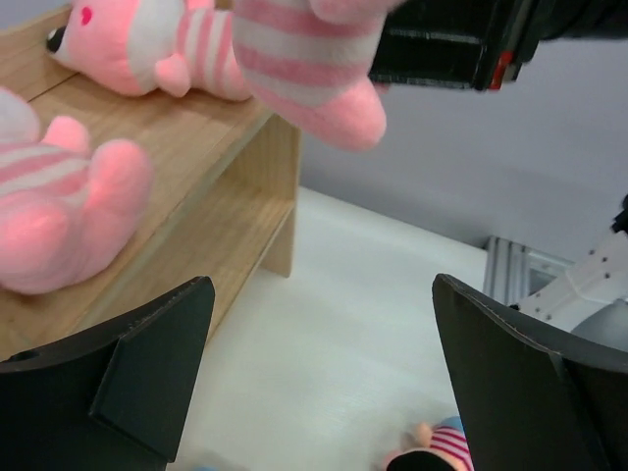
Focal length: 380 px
depth check: the surface at [80, 357] vs the surface at [28, 78], which is farther
Return JSON. -> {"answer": "surface at [28, 78]"}
The surface at [545, 66] is how far from the camera (inches)? Return JSON. -> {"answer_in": 24.3}
Say which is more distant from the camera: the surface at [313, 174] or the surface at [33, 43]. Return JSON. -> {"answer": "surface at [313, 174]"}
What's the z-distance of the surface at [26, 98] from the camera (inches)? Return JSON. -> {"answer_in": 13.1}
What's the spatial distance between the surface at [103, 196] and the surface at [545, 66] (inches)? Return JSON. -> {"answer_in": 26.9}
What depth does the camera see the surface at [103, 196] at (inches)? Return JSON. -> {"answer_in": 8.1}
how far is it the surface at [28, 78] to the surface at [313, 174]
Answer in inches. Return JSON. -> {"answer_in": 26.2}
Find the real distance, not the image one, between the surface at [26, 98] and the surface at [33, 43]. Answer in inches. Return JSON. -> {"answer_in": 1.8}
